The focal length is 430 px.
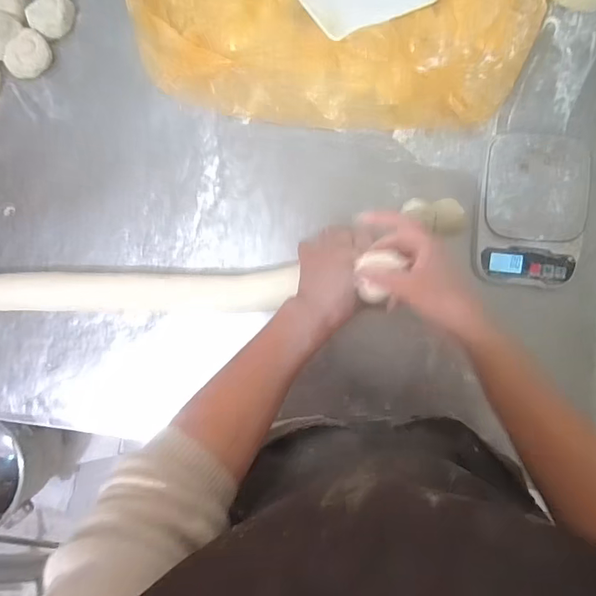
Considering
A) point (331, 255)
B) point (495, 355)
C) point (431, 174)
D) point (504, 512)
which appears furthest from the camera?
point (431, 174)

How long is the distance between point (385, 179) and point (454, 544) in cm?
43.2

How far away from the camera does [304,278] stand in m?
0.487

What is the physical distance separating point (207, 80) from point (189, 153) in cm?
9.3

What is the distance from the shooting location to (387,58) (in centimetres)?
50.0

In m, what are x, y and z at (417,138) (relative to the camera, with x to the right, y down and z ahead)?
(0.155, -0.207, 0.550)

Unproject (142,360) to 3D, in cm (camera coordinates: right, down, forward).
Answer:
(-20.0, 8.1, 58.7)

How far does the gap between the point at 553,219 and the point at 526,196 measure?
4.5cm

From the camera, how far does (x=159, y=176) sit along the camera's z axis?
56.3 centimetres

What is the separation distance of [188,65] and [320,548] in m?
0.554

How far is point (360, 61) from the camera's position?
1.679 ft

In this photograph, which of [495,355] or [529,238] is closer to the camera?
[495,355]

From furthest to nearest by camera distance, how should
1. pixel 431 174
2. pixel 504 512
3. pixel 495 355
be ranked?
1. pixel 431 174
2. pixel 495 355
3. pixel 504 512

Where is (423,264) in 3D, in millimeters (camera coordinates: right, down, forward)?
(119, -31, 401)

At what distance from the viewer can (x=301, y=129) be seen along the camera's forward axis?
1.824ft

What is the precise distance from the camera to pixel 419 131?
548 mm

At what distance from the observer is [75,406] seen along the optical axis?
0.583m

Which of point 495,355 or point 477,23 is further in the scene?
point 477,23

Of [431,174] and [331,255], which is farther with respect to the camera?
[431,174]

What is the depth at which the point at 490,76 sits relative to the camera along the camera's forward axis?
51.5 centimetres

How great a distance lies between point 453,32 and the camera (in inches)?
20.28

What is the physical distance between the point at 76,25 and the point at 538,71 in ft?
1.944

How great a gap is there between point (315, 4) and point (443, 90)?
0.189 m
